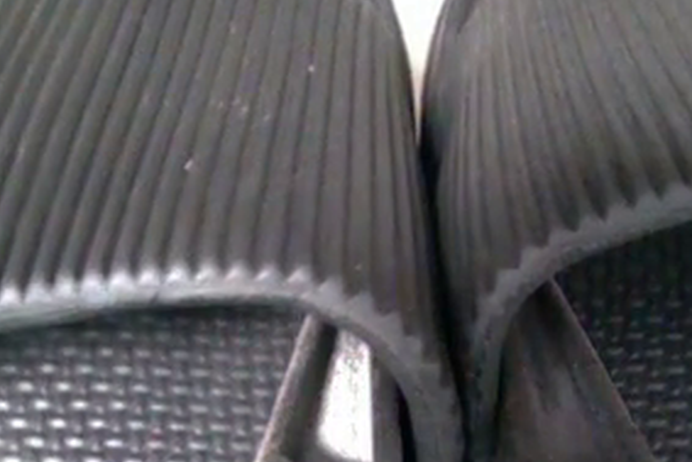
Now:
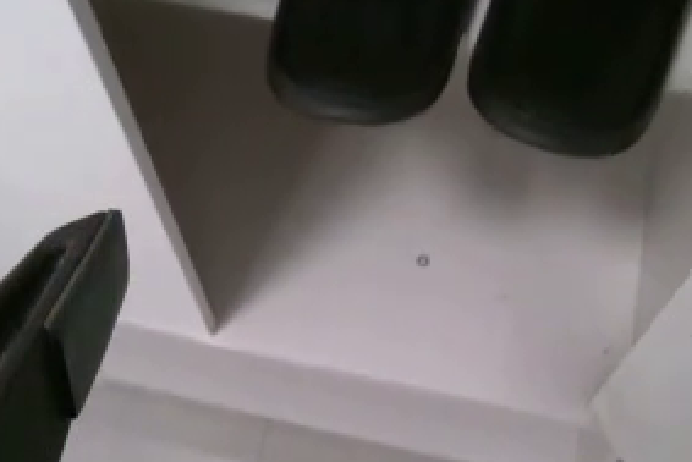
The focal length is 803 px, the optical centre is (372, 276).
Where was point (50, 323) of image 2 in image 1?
on the gripper
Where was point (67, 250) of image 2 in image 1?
on the gripper
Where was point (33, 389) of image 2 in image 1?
on the gripper
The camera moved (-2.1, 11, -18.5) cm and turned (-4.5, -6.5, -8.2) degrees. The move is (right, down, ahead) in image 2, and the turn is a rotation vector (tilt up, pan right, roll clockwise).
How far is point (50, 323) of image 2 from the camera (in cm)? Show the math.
In image 1: it moves with the camera, so can't triangulate
Estimated depth ≈ 10.0 cm
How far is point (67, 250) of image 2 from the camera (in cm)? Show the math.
In image 1: it moves with the camera, so can't triangulate
Estimated depth ≈ 11.2 cm
